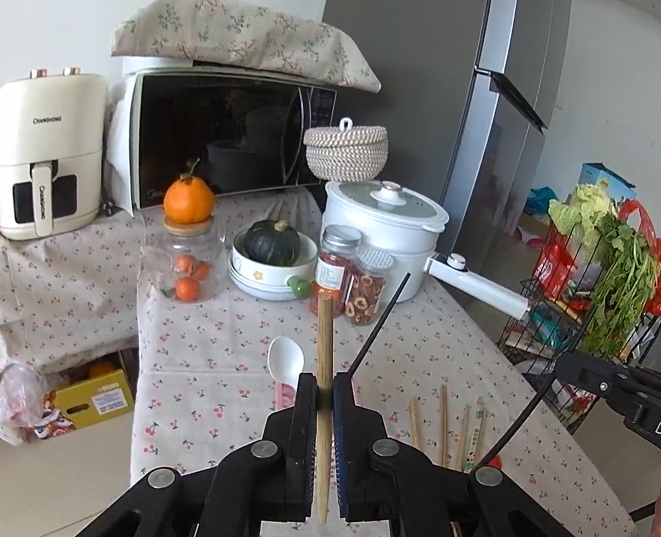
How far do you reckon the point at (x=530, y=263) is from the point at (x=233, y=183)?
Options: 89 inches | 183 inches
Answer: 89 inches
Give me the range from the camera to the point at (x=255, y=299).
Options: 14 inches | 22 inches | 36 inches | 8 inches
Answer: 22 inches
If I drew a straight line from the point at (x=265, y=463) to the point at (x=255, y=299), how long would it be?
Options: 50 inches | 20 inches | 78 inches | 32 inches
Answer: 20 inches
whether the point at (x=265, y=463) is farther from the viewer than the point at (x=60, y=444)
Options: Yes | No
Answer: No
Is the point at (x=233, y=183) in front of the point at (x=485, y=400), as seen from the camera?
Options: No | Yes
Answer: No
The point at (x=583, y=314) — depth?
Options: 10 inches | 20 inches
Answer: 20 inches
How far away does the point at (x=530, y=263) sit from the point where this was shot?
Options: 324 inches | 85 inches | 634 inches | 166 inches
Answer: 85 inches
